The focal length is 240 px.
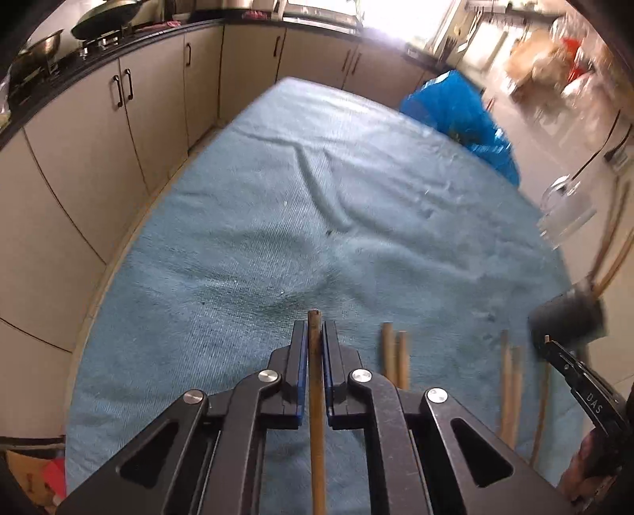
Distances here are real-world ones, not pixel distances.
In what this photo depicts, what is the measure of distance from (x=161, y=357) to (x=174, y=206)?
4.44 inches

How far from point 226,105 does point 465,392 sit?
169.1 cm

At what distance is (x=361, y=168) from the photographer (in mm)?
245

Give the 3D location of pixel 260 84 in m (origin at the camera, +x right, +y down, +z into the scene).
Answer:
(-0.316, -1.041, 1.092)

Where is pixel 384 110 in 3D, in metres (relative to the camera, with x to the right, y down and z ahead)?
(0.124, -0.277, 0.360)

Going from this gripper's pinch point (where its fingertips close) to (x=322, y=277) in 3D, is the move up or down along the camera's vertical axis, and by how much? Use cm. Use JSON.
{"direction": "up", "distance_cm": 2.6}

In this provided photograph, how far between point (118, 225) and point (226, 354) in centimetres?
100.7

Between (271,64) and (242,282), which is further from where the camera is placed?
(271,64)

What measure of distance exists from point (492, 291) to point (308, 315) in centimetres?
21.0

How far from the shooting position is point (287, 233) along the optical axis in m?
0.178

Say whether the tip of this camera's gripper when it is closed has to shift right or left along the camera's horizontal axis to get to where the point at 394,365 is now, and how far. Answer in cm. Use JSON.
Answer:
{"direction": "right", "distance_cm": 5.4}

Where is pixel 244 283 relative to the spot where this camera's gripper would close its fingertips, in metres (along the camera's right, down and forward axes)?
(-0.045, -0.023, 0.021)

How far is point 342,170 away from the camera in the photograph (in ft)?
0.765

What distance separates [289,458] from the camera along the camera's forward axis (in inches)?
4.13

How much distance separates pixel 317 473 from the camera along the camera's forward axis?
9.2cm

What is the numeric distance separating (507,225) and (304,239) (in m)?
0.333

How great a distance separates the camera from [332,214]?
19.9cm

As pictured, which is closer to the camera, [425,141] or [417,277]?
[417,277]

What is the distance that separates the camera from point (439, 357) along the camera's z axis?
0.524 ft

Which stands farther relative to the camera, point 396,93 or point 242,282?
point 396,93

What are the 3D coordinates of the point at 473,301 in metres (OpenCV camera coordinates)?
(0.153, 0.035, 0.196)

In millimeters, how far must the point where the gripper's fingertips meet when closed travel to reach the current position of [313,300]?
30

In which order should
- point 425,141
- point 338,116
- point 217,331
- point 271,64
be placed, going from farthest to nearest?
point 271,64, point 425,141, point 338,116, point 217,331

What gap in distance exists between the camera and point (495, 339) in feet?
0.597

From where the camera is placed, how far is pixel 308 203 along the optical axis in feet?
0.653

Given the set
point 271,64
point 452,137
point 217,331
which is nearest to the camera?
point 217,331

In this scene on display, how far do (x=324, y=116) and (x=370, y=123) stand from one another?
2.98 inches
